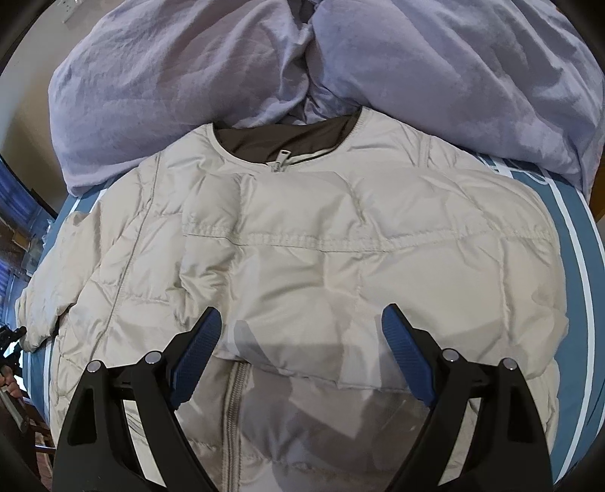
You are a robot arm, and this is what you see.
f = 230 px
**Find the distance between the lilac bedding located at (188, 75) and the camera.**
205 mm

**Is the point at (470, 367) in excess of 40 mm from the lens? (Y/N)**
Y

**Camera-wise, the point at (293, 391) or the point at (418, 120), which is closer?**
the point at (293, 391)

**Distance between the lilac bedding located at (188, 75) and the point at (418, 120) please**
287 mm

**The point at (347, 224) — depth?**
162 mm

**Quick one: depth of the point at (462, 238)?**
129 mm

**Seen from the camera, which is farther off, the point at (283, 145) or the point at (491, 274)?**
the point at (283, 145)

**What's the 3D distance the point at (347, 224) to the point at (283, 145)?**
139 mm

